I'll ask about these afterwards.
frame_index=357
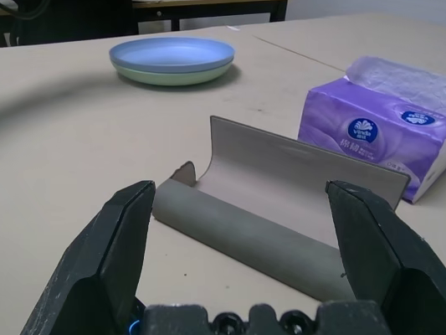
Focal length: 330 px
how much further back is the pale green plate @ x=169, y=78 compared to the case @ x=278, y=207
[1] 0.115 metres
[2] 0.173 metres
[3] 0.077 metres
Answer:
2
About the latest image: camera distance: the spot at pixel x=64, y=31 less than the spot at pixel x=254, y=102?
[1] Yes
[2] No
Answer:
2
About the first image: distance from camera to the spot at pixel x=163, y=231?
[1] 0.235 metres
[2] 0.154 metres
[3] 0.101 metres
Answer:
1
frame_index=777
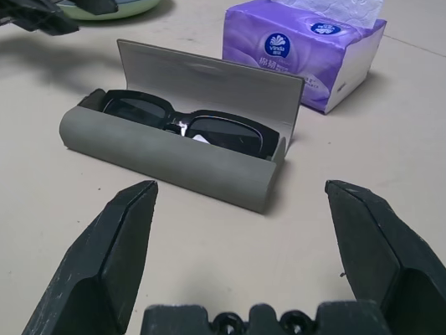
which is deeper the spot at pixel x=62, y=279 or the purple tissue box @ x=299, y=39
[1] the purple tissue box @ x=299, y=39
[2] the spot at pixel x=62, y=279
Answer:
1
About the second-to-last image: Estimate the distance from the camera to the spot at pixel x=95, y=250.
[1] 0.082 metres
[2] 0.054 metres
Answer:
1
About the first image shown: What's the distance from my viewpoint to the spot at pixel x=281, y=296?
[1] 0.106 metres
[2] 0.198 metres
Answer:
2
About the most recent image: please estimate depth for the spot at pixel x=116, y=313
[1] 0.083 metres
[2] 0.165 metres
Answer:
1
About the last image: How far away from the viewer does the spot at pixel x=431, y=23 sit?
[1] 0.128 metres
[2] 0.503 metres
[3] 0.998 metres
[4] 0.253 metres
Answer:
2
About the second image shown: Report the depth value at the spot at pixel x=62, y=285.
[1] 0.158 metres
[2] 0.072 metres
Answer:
2
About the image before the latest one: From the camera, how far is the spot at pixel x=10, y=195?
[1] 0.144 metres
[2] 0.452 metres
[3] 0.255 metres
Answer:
3
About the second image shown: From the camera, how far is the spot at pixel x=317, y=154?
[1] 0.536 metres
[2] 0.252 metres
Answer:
2
